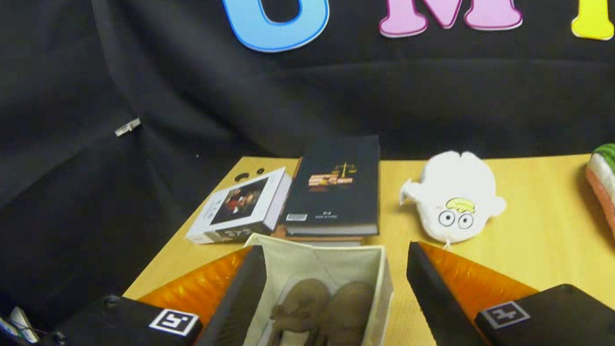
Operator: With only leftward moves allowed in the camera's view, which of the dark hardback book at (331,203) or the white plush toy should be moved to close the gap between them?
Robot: the white plush toy
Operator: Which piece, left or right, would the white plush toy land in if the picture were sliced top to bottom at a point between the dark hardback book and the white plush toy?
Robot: right
